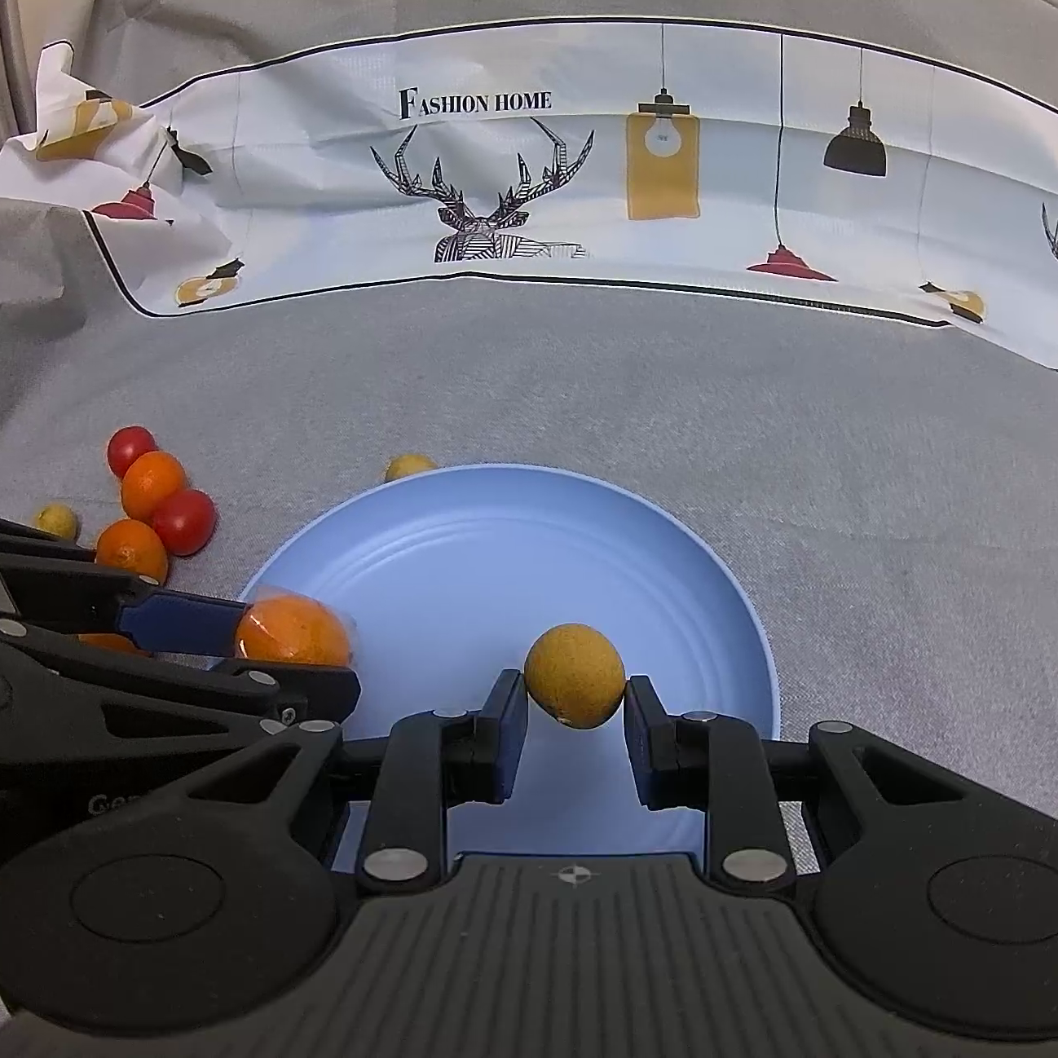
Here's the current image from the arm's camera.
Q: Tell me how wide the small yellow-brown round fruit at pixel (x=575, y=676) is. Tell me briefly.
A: The small yellow-brown round fruit at pixel (x=575, y=676): about 25 mm.
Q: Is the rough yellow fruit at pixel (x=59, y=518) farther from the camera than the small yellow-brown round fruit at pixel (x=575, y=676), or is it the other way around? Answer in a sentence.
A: The rough yellow fruit, it's more distant.
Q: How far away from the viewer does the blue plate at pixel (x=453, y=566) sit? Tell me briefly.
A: 245 mm or so.
